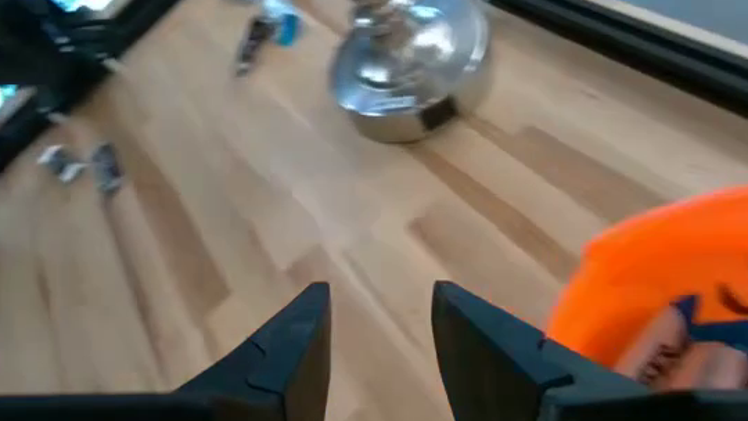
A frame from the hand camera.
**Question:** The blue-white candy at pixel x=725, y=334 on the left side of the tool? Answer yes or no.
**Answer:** No.

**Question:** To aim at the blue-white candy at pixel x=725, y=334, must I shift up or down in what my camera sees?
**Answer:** down

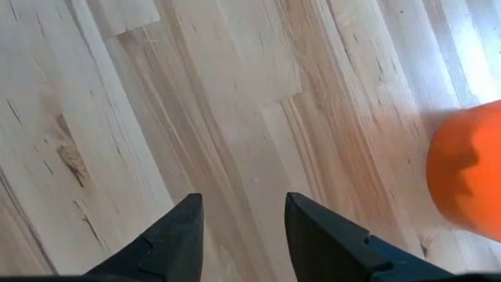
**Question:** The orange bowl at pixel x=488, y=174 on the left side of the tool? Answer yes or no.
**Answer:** No.

